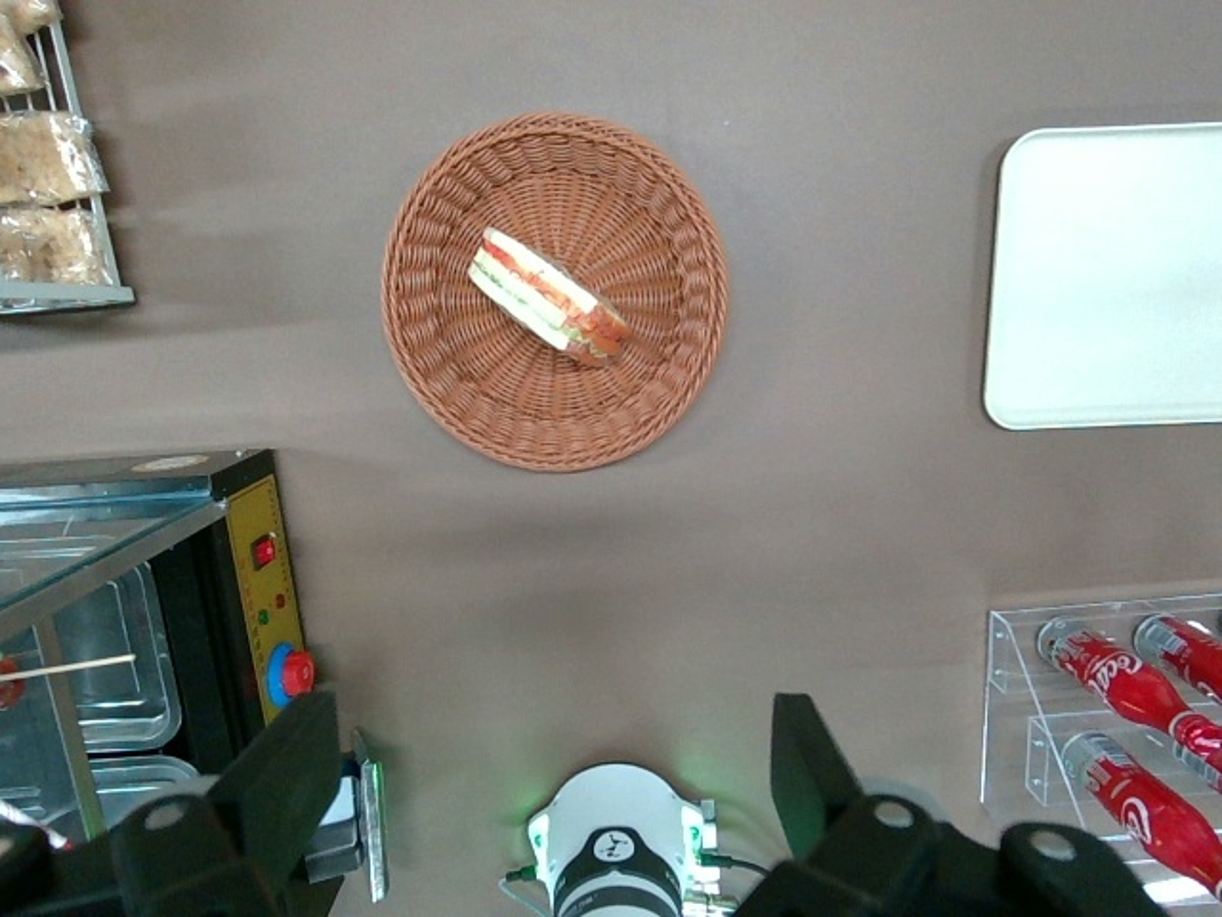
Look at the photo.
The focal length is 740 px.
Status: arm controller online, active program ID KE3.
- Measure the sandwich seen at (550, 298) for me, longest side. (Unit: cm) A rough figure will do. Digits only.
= 15
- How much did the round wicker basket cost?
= Can't tell from the photo.
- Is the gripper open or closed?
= The gripper is open, with its two black fingers spread wide apart.
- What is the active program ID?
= The active program ID is KE3.
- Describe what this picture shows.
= A sandwich lies in a round brown wicker basket on a grey-brown surface, with a white tray, a clear rack of red cola bottles, a black and yellow glass-fronted machine and a rack of wrapped food around it.
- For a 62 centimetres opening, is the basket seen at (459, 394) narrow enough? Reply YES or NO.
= YES
